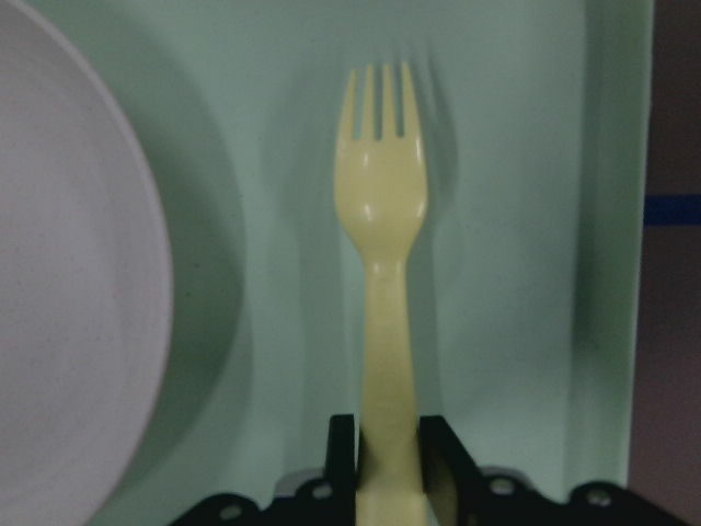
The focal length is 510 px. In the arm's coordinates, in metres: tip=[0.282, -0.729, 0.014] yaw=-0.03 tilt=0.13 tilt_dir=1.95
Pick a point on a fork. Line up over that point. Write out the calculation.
Fork: at (385, 207)
Going straight down, the gripper lands at: (390, 447)
Offset right in the picture ~ 0.000 m
Offset up in the picture ~ 0.076 m
Picture right, in the arm's axes = (cos(yaw), sin(yaw)) = (cos(-0.03), sin(-0.03)) = (1.000, -0.030)
Picture up, in the arm's axes = (-sin(yaw), cos(yaw)) = (0.030, 1.000)
Move = offset right * picture right + offset up * picture up = 0.000 * (1.000, -0.030) + 0.076 * (0.030, 1.000) = (0.002, 0.076) m
Goal = tip + move = (0.282, -0.729) + (0.002, 0.076) = (0.284, -0.653) m
Length of the move = sqrt(0.002**2 + 0.076**2) = 0.076 m
Lined up before moving (within 0.02 m)? 0.076 >= 0.02, so no
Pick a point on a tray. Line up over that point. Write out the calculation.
Tray: at (516, 273)
Going straight down, the gripper lands at: (390, 447)
Offset right in the picture ~ 0.042 m
Offset up in the picture ~ 0.054 m
Picture right, in the arm's axes = (cos(yaw), sin(yaw)) = (cos(-0.03), sin(-0.03)) = (1.000, -0.030)
Picture up, in the arm's axes = (-sin(yaw), cos(yaw)) = (0.030, 1.000)
Move = offset right * picture right + offset up * picture up = 0.042 * (1.000, -0.030) + 0.054 * (0.030, 1.000) = (0.044, 0.053) m
Goal = tip + move = (0.282, -0.729) + (0.044, 0.053) = (0.326, -0.676) m
Length of the move = sqrt(0.044**2 + 0.053**2) = 0.069 m
Lined up before moving (within 0.02 m)? 0.069 >= 0.02, so no
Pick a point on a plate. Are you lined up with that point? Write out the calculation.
Plate: at (66, 285)
Going straight down, the gripper lands at: (390, 447)
Offset right in the picture ~ -0.107 m
Offset up in the picture ~ 0.054 m
Picture right, in the arm's axes = (cos(yaw), sin(yaw)) = (cos(-0.03), sin(-0.03)) = (1.000, -0.030)
Picture up, in the arm's axes = (-sin(yaw), cos(yaw)) = (0.030, 1.000)
Move = offset right * picture right + offset up * picture up = -0.107 * (1.000, -0.030) + 0.054 * (0.030, 1.000) = (-0.105, 0.057) m
Goal = tip + move = (0.282, -0.729) + (-0.105, 0.057) = (0.177, -0.672) m
Length of the move = sqrt((-0.105)**2 + 0.057**2) = 0.119 m
Lined up (within 0.02 m)? 0.119 >= 0.02, so no
